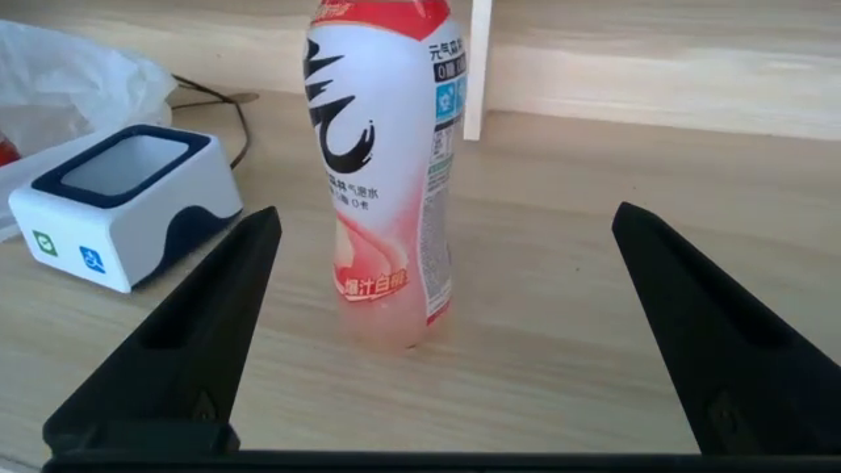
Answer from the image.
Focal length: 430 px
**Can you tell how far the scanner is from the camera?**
25.7 centimeters.

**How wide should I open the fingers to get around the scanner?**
14.5 centimeters.

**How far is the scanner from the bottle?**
19.0 centimeters.

